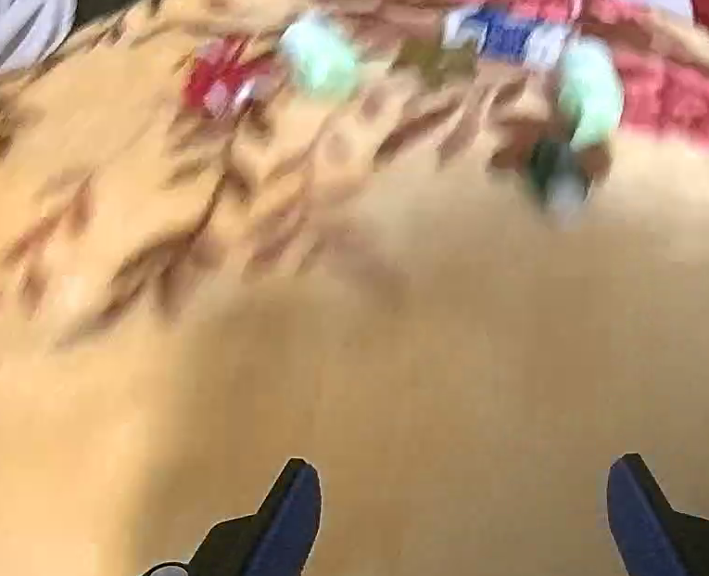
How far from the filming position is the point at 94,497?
0.179 m

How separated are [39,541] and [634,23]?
707 mm

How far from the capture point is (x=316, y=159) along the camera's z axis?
1.170 feet

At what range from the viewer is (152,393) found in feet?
0.705

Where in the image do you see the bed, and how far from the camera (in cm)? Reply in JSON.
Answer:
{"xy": [463, 396], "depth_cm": 20.6}

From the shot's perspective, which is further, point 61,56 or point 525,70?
point 61,56

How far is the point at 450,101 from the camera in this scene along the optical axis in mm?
407

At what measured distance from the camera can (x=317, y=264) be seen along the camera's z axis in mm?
281

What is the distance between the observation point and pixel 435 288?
254mm

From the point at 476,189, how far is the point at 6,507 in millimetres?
299

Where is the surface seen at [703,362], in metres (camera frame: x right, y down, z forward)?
(0.149, 0.031, 0.211)

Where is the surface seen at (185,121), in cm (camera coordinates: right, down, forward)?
(-12.6, -12.0, 39.2)

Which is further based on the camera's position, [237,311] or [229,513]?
[237,311]

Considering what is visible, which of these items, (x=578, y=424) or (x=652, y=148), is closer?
(x=578, y=424)

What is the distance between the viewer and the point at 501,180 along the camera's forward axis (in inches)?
13.63

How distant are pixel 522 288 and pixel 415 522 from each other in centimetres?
12.6

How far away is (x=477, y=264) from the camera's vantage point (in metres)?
0.274

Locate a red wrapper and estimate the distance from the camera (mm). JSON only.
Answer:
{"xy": [218, 85], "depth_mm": 375}

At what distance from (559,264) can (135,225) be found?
0.763ft
